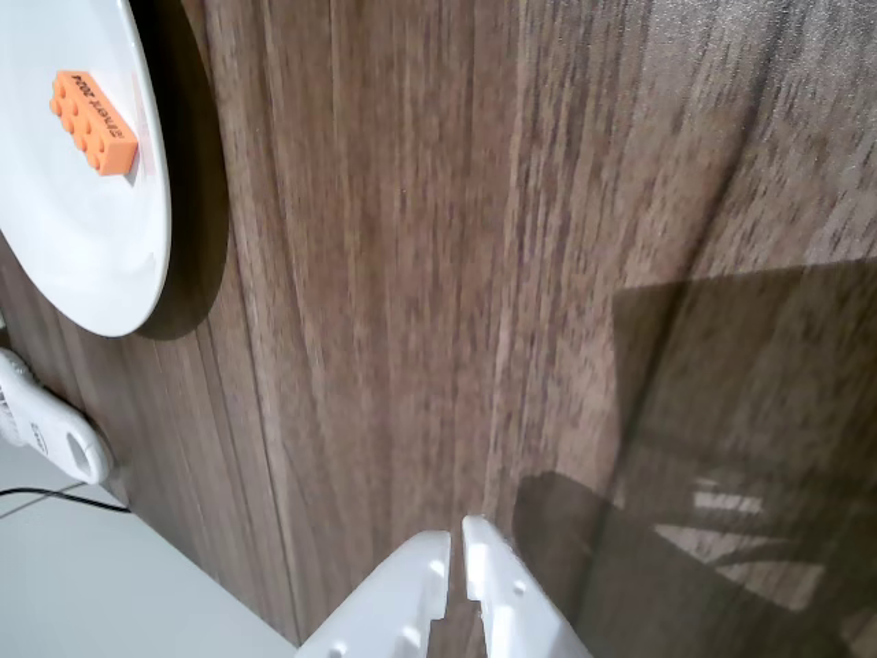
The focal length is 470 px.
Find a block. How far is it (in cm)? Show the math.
Location: (99, 129)
Edge pixels: (73, 137), (113, 107)
Size in the image = sqrt((113 - 73)^2 + (137 - 107)^2) = 50 px
Actual size ≈ 1.9 cm
Distance = focal length * actual size / size in the image = 470 * 1.9 / 50 = 17.9 cm
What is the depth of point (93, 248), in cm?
23.3
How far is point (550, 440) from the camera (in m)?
0.127
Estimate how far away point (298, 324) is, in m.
0.174
